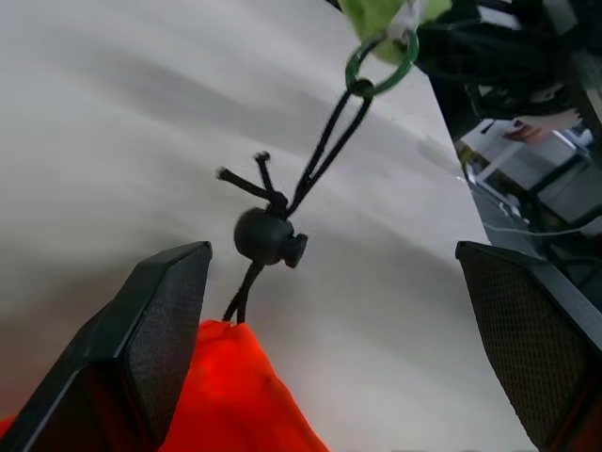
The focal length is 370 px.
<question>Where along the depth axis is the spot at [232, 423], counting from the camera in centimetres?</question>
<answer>9.2</answer>
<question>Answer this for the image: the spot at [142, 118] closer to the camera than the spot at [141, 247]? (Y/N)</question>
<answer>N</answer>
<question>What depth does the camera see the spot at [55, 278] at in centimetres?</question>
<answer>10.0</answer>
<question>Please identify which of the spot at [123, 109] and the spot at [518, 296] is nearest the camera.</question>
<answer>spot at [518, 296]</answer>
